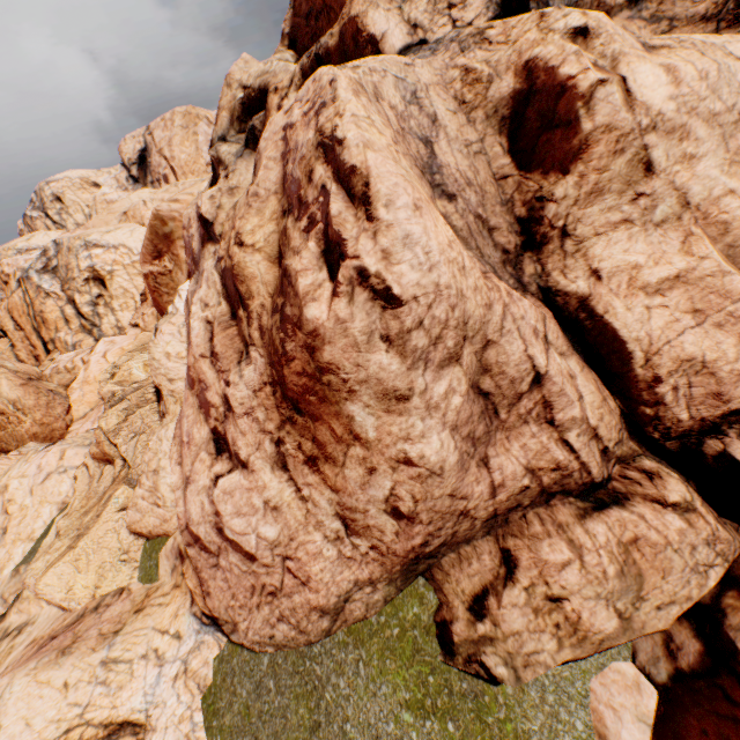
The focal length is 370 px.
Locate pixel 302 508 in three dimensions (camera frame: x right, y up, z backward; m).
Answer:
(-0.82, -1.68, -4.49)

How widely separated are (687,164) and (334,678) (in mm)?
6951

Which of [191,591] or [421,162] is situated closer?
[421,162]

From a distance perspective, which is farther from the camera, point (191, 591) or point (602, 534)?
point (191, 591)

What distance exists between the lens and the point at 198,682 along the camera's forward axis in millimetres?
5625

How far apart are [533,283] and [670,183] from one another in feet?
5.22

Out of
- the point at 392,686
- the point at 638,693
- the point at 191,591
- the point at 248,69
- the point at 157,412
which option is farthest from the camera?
the point at 157,412

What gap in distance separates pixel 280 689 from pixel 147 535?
4434 millimetres

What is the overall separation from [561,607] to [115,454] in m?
9.86

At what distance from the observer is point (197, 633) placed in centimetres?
593

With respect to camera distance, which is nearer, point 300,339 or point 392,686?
point 300,339

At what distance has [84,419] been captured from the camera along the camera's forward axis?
28625 millimetres

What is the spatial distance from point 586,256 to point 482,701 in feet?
15.9

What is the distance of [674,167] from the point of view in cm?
377

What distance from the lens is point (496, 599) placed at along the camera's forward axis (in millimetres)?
3943

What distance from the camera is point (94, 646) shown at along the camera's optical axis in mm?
6047

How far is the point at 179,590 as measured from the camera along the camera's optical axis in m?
6.54

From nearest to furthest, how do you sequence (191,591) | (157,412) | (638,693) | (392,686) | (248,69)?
(638,693), (392,686), (191,591), (248,69), (157,412)

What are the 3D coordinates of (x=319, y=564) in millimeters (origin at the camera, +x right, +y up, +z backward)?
(-621, -2407, -4570)

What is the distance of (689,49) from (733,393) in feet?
11.6

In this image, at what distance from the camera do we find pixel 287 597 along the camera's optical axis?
16.1ft

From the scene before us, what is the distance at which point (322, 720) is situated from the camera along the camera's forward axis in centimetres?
441

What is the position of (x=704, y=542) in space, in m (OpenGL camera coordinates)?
(3.37, -1.74, -3.72)
